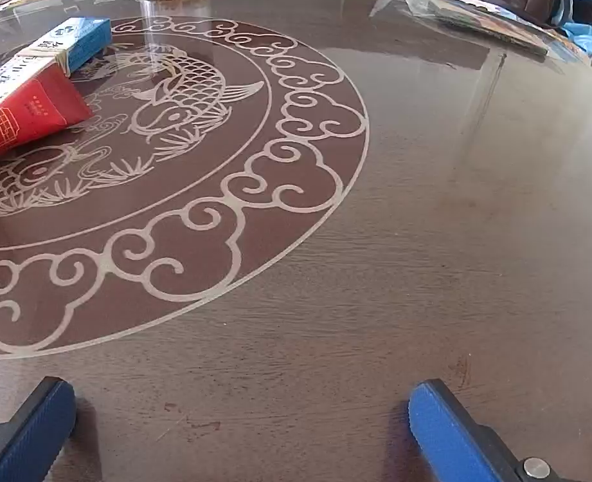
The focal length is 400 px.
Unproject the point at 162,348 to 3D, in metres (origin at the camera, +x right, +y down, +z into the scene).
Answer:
(-0.042, 0.034, 0.118)

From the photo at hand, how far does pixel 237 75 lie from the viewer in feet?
0.778

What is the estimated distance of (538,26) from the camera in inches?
33.22

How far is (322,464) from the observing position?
0.101 m

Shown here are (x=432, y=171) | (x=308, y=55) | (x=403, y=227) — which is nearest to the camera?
(x=403, y=227)

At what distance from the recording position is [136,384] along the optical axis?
109 mm

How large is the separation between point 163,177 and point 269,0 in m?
0.298

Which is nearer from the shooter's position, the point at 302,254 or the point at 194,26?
the point at 302,254

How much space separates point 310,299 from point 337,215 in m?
0.043

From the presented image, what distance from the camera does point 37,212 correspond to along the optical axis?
0.486 ft

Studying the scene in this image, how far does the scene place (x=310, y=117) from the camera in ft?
0.690

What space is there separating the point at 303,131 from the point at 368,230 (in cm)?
7.0

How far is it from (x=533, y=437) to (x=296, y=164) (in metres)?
0.152

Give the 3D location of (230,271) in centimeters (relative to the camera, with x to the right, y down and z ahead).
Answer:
(-2.3, 1.1, 14.0)

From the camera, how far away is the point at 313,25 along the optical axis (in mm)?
317

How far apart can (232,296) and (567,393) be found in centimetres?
13.8

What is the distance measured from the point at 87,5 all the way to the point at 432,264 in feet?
1.503

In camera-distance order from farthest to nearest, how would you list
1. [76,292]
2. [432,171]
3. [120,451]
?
[432,171] > [76,292] > [120,451]

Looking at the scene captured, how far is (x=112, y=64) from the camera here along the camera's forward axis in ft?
0.802

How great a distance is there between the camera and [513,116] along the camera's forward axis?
0.839 ft

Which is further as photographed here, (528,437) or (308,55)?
(308,55)

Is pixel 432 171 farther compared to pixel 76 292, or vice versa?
pixel 432 171

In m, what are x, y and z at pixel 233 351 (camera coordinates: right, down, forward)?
(-0.019, 0.035, 0.120)
